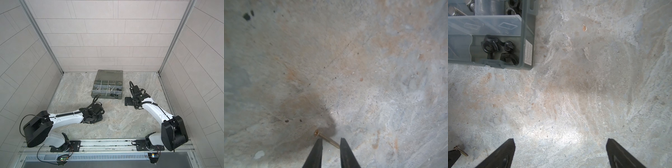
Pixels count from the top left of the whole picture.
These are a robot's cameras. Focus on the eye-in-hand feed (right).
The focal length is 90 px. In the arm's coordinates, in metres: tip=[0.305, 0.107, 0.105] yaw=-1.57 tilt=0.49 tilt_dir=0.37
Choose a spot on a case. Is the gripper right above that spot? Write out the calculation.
Case: pixel (522, 43)
Spot straight below the gripper: (568, 117)
Offset right in the image ~ -0.064 m
Offset up in the image ~ 0.116 m
Image right, in the arm's axes = (cos(yaw), sin(yaw)) = (cos(-1.57), sin(-1.57)) = (0.001, -1.000)
Image up, in the arm's axes = (-sin(yaw), cos(yaw)) = (1.000, 0.001)
Move = offset right * image right + offset up * image up = -0.064 * (0.001, -1.000) + 0.116 * (1.000, 0.001) = (0.116, 0.064) m
Target = tip + move = (0.305, 0.107) + (0.116, 0.064) = (0.421, 0.171) m
Distance to move = sqrt(0.116**2 + 0.064**2) = 0.132 m
Lined up (within 0.02 m)? 0.132 >= 0.02, so no
